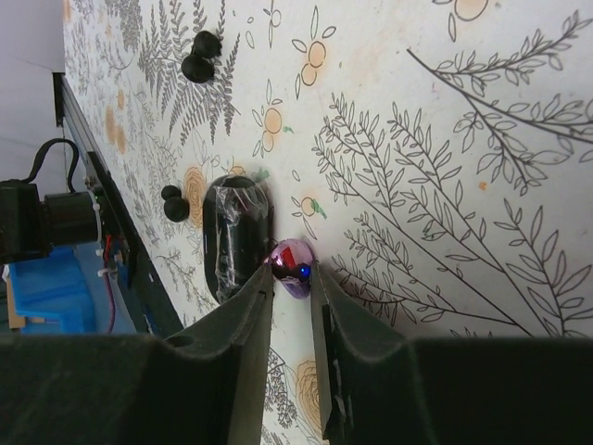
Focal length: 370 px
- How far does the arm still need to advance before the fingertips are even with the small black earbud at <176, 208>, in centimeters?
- About 8.5 cm
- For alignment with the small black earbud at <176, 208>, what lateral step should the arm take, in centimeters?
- 8.0 cm to the left
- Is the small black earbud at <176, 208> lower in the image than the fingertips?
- No
